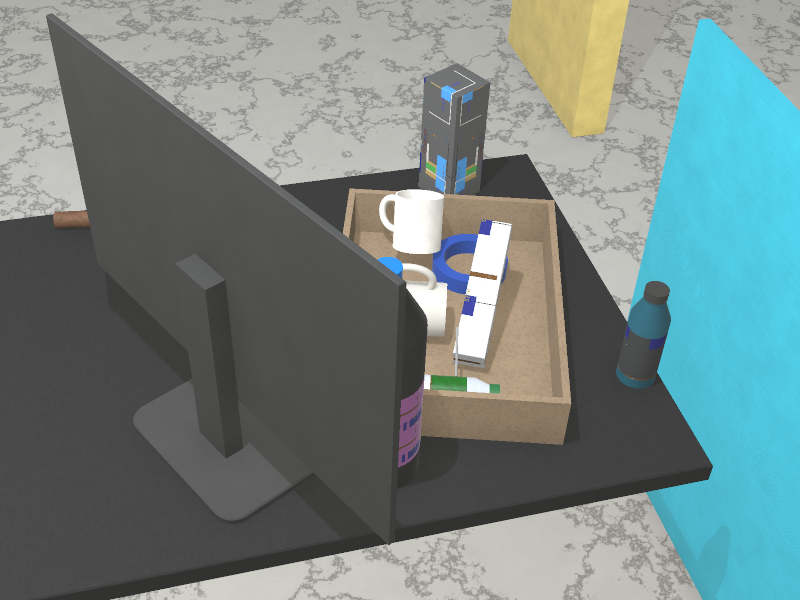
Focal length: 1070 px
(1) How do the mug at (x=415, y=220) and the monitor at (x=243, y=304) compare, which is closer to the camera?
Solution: monitor
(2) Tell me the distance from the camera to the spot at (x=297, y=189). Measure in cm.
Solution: 169
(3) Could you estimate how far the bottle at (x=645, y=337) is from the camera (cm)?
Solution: 134
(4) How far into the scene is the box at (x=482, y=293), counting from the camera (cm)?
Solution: 141
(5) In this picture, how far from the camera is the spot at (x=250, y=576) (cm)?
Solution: 202
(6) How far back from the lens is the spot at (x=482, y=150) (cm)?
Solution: 165
